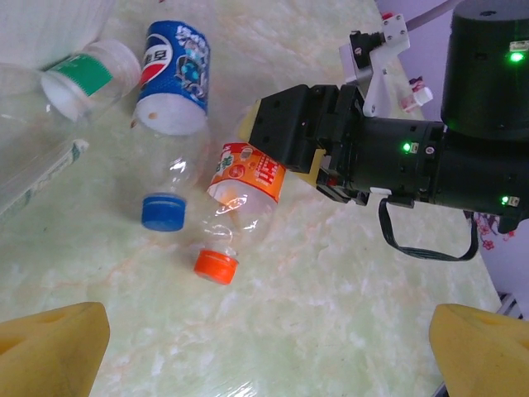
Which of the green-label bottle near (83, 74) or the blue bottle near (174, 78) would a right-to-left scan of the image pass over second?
the green-label bottle
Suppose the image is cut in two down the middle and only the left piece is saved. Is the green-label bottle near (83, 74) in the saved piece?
yes
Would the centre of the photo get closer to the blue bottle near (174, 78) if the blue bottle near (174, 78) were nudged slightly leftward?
no
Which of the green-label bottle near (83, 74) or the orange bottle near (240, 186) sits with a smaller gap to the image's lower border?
the orange bottle
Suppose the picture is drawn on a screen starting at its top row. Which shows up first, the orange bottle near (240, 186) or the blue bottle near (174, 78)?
the blue bottle
